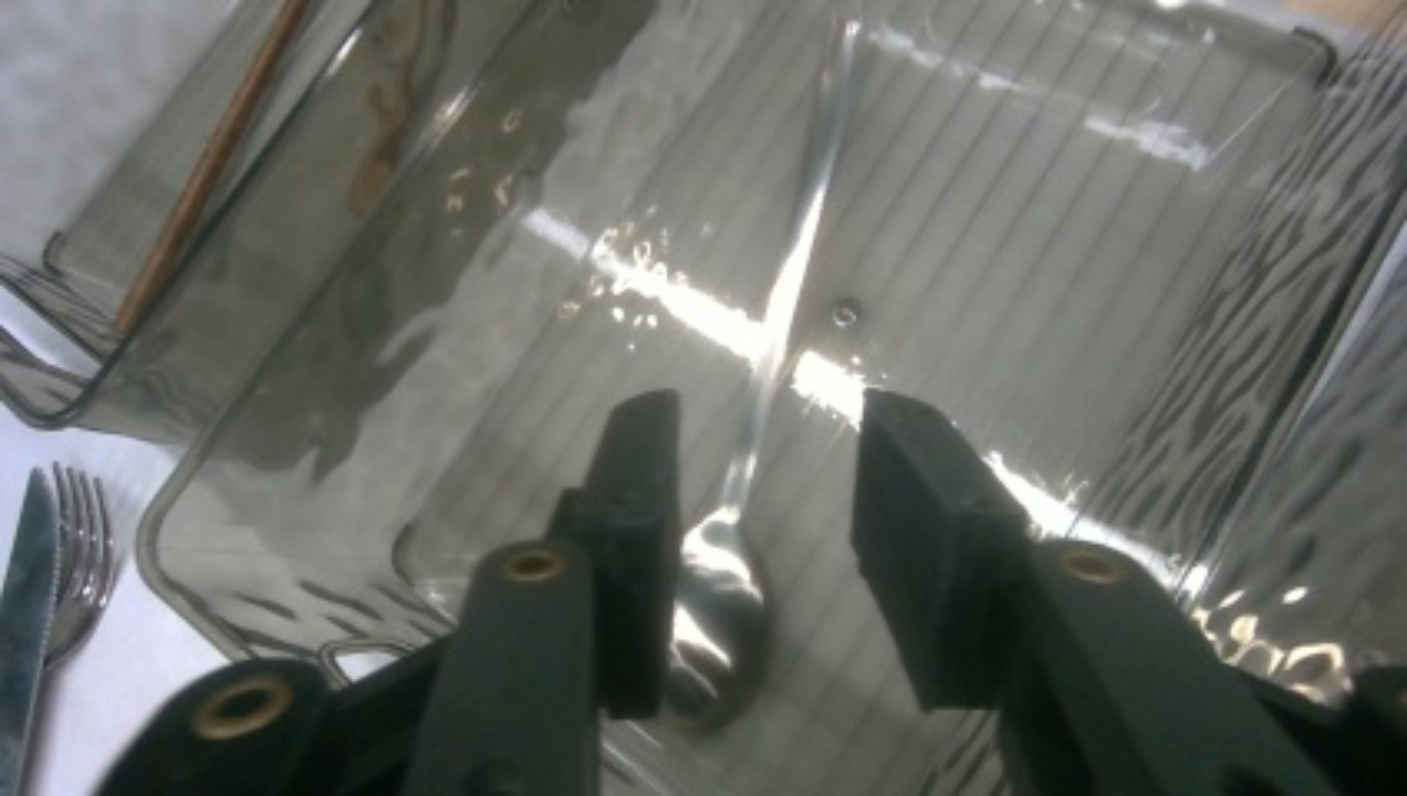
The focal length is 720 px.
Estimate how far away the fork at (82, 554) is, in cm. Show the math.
Physical span ≈ 5.3 cm
Edges: (78, 643), (87, 474)
Apparent span = √((87 - 78)² + (643 - 474)²) = 169 px
Distance = focal length · physical span / apparent span = 720 · 5.3 / 169 = 22.6 cm
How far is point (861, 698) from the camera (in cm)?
17.4
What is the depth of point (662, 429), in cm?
9.4
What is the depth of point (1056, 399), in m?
0.18
